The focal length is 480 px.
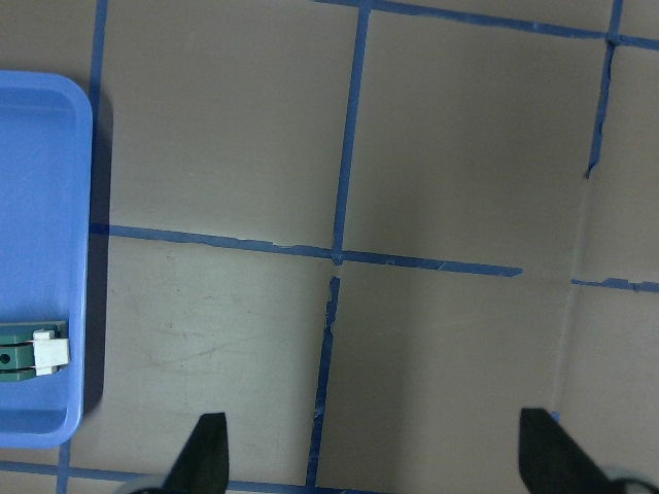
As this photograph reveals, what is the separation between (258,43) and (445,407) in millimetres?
397

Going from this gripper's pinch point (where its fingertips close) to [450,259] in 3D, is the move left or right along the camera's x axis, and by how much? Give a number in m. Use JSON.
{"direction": "right", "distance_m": 0.104}

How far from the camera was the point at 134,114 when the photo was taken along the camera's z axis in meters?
0.443

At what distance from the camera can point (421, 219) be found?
466mm

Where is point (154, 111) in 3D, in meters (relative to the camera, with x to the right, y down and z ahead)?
(-0.165, -0.128, 0.444)

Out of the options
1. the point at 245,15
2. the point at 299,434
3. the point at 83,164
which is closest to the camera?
the point at 83,164

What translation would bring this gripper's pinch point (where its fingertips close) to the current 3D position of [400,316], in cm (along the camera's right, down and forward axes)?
(5.4, 0.9, 31.1)

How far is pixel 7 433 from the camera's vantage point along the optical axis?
16.83 inches

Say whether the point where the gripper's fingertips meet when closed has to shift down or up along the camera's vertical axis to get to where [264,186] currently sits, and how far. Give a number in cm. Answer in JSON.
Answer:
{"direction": "up", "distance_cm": 11.7}

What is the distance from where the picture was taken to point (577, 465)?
0.112 meters

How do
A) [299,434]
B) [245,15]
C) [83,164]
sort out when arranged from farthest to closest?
[299,434] > [245,15] > [83,164]

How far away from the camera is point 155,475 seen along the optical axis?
46.8 cm

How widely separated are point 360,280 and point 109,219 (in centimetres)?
24.5

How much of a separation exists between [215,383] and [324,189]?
21.6 cm

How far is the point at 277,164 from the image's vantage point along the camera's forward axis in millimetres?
454

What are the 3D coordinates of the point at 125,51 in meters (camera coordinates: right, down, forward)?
(-0.191, -0.182, 0.439)

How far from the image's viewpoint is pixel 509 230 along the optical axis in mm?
472

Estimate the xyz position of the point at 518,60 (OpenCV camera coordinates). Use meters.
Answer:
(0.180, -0.182, 0.461)

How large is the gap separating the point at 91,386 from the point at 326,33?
0.404 m

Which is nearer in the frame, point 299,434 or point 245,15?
point 245,15

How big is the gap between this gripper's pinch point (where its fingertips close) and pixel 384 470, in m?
0.364

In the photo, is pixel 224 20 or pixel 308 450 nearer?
pixel 224 20

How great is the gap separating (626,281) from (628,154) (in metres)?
0.127

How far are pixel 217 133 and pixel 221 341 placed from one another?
19.9 cm

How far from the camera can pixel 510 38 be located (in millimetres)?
459

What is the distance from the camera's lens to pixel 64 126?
0.438 meters
